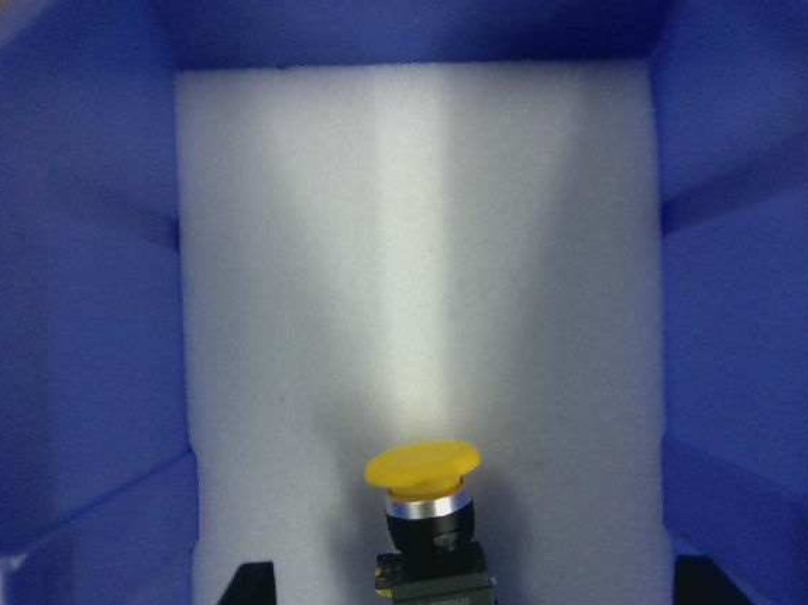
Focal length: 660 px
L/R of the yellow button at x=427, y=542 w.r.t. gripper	Left.
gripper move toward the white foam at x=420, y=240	1.3 cm left / 8.4 cm up / 8.8 cm forward.
